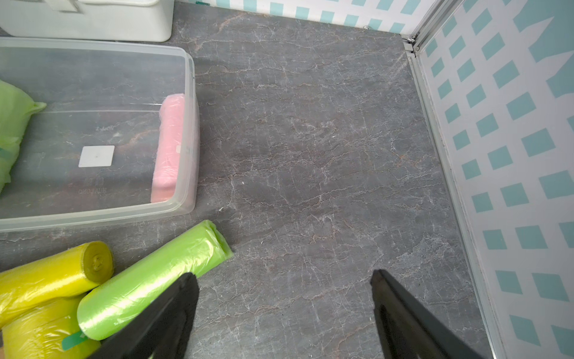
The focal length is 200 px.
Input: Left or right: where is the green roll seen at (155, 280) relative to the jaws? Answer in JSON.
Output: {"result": "left"}
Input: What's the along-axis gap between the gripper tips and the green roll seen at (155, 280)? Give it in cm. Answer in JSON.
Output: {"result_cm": 8.2}
